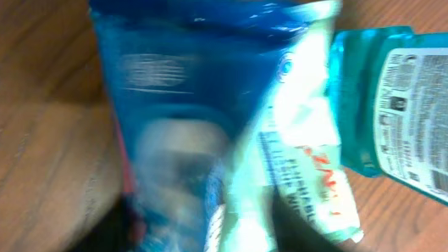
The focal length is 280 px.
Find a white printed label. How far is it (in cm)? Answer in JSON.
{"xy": [418, 123], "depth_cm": 10.4}
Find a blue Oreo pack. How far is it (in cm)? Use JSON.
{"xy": [192, 112], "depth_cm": 8.5}
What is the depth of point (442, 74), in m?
0.096
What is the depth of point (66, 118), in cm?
13.4
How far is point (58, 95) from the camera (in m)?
0.131
